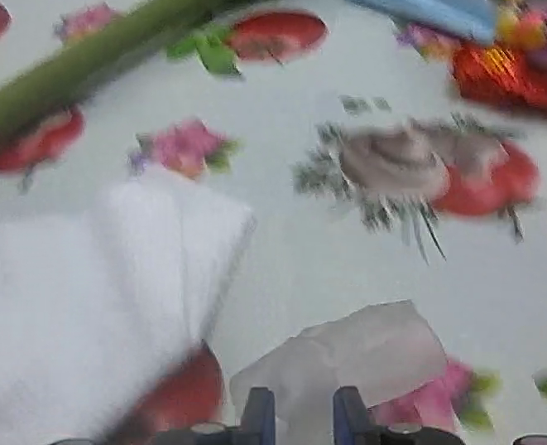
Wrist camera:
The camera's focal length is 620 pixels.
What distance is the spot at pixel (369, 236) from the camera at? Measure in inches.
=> 10.9 inches
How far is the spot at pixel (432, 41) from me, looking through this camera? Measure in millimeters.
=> 381 millimeters
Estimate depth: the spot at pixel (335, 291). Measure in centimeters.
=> 25.8 centimeters
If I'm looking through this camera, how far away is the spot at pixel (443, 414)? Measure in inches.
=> 8.4 inches
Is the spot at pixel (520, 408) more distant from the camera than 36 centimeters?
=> No
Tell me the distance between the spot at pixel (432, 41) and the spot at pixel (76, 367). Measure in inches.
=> 11.6 inches
